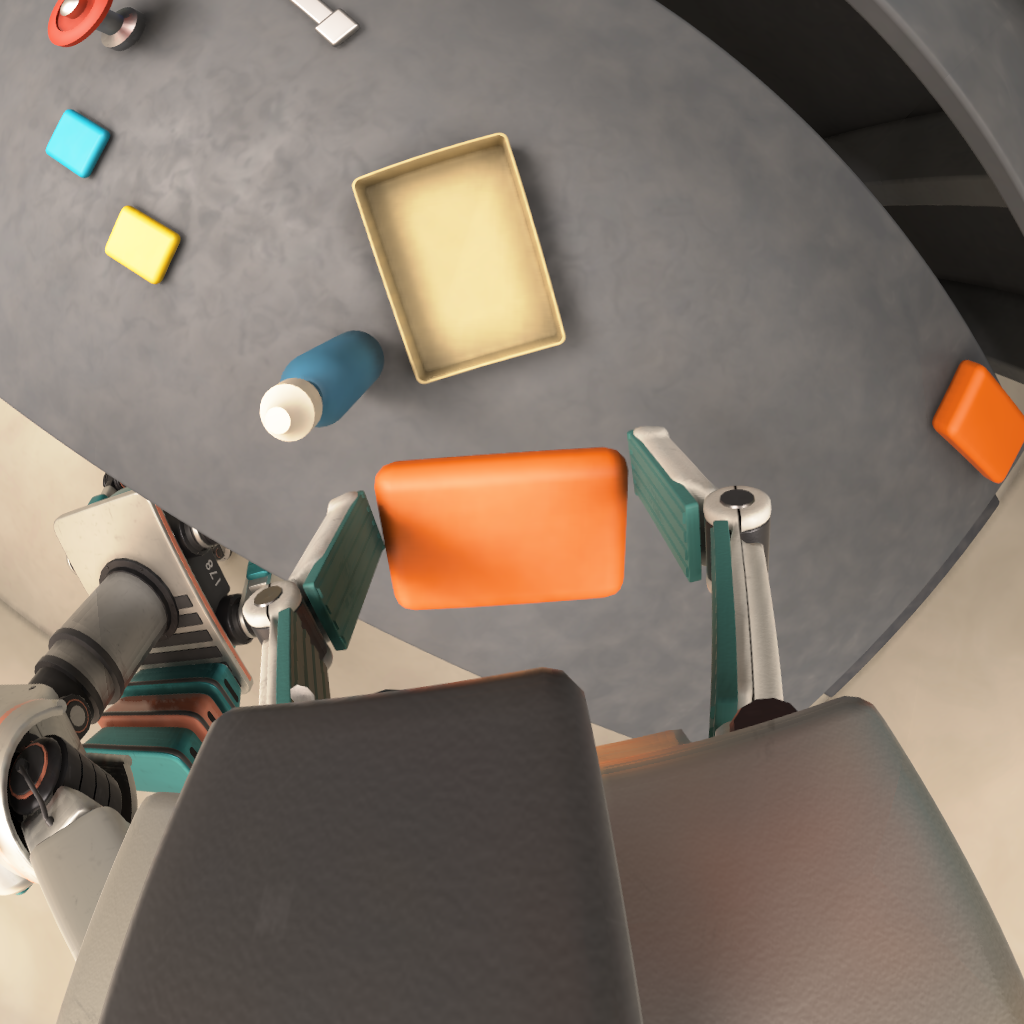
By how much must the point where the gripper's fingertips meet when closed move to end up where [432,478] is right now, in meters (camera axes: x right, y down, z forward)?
(-0.023, -0.010, 0.004)

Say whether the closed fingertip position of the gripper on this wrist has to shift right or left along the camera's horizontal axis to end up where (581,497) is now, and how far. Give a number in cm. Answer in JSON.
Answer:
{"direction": "right", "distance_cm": 2.7}

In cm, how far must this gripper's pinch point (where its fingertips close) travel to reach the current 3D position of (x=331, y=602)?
6.2

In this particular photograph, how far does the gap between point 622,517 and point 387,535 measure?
8.4cm

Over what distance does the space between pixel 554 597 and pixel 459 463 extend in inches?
2.45

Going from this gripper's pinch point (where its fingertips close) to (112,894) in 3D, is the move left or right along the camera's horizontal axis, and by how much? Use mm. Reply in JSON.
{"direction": "left", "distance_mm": 45}

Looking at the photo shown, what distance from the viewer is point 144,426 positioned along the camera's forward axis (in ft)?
1.683

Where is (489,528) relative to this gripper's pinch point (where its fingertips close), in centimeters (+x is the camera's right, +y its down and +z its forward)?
(-0.4, 0.7, 1.1)

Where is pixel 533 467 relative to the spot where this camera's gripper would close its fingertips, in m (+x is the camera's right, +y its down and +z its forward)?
(0.011, -0.014, 0.004)

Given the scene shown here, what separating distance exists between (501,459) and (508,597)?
0.053 meters

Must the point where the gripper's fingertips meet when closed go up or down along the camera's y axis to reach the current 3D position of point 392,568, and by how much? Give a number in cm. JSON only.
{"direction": "down", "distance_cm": 2.2}

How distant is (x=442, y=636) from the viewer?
655 mm

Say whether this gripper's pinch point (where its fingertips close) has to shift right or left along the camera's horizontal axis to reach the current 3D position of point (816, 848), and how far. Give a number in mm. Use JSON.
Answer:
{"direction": "right", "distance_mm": 30}

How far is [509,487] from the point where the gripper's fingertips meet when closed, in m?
0.009

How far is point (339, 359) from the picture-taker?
378mm

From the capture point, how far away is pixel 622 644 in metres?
0.672

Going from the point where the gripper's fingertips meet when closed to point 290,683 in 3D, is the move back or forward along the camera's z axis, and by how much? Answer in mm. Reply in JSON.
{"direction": "back", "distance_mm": 74}

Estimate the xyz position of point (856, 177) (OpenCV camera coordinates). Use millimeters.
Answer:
(376, -365, 415)

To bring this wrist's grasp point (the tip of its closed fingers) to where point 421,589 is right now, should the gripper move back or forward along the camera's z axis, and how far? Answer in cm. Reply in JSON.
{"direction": "forward", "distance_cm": 2.1}

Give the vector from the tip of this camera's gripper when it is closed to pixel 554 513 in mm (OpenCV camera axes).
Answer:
(18, 1, 9)
